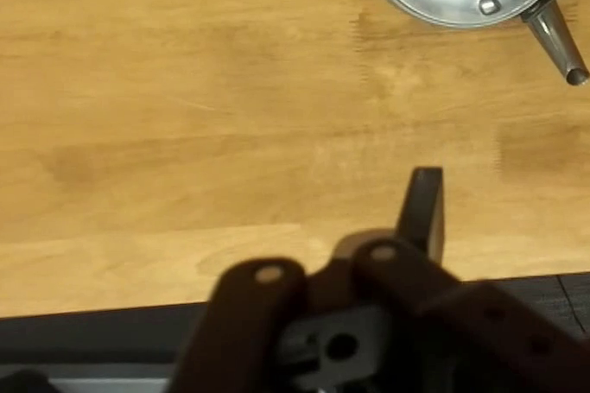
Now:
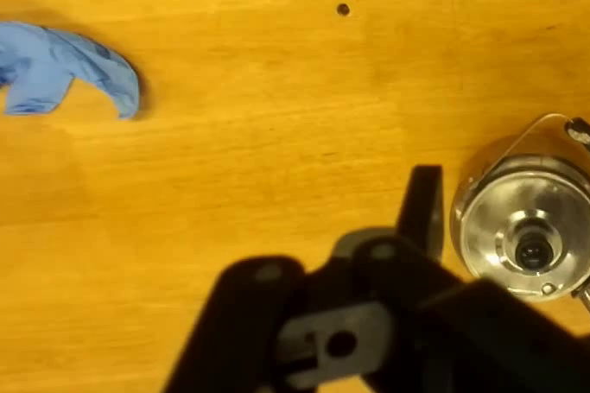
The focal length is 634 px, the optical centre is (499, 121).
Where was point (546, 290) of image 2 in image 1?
[486, 8]
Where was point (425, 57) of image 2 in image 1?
out of view
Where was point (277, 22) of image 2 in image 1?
out of view
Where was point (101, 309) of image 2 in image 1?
out of view
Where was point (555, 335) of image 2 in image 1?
on the gripper
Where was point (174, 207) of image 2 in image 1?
out of view
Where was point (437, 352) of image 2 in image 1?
on the gripper
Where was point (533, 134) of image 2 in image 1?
out of view
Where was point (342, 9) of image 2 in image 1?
out of view
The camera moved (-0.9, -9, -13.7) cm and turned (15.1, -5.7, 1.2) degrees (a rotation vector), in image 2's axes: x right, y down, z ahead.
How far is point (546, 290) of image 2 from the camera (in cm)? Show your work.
Match in image 1: (486, 8)
Lens distortion: small
Corrected for the turn = (486, 8) rotated by (-15.1, 5.7, -1.2) degrees = (549, 176)
Parallax in y = 176 - 290 = -114 px
Pixels from centre = 176 - 121 = 55 px
Depth = (focal length * move down - pixels from centre * move ahead) / parallax = (634 * (-9) - 55 * (-13.7)) / (-114) = (-5706 - (-753.5)) / (-114) = -4952.5 / (-114) = 43.4 cm
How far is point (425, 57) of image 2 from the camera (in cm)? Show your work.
Match in image 1: out of view, so can't triangulate
Depth: about 47.2 cm
